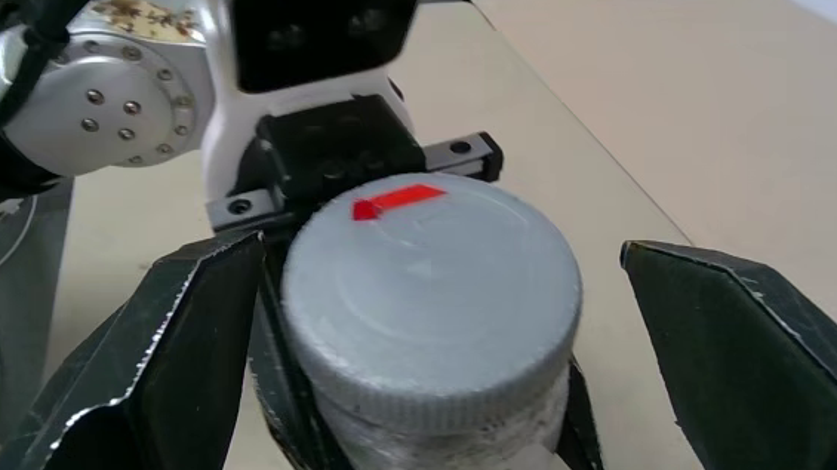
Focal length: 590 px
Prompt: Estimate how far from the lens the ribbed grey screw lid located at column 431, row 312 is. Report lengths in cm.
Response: About 9.0 cm.

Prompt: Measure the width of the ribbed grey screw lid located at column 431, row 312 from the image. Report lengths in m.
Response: It's about 0.046 m across.

